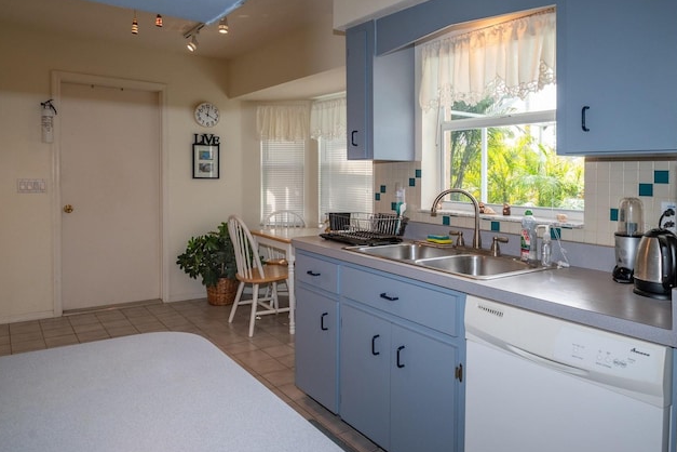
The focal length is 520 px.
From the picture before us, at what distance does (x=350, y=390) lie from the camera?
2.51 meters

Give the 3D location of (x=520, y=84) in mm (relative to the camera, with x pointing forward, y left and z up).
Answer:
(2452, -852, 658)

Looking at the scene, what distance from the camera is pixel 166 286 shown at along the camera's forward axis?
5140 millimetres

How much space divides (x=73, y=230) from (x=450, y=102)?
3.65 m

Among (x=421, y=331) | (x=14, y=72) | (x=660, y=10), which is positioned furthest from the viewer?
(x=14, y=72)

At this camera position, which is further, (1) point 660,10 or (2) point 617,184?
(2) point 617,184

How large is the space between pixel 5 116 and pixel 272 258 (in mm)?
2527

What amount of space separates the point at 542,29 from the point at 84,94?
4038mm

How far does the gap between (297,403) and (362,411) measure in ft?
1.82

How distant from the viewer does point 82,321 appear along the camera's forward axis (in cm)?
450

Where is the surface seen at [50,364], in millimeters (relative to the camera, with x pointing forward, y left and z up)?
(1236, 679, -327)

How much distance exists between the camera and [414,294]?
2.10 metres

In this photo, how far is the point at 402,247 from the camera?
2.77 meters

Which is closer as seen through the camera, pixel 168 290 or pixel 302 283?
pixel 302 283

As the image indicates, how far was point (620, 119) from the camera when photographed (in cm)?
173

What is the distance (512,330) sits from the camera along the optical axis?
5.52ft

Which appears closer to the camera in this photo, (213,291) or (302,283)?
(302,283)

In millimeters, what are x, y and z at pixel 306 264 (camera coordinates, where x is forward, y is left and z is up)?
(2841, 176, -208)

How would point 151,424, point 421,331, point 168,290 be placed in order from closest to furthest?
point 151,424
point 421,331
point 168,290

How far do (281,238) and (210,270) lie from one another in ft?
3.40

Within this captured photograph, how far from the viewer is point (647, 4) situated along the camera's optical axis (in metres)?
1.64

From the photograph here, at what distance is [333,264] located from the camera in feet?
8.56

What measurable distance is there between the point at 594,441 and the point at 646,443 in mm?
140
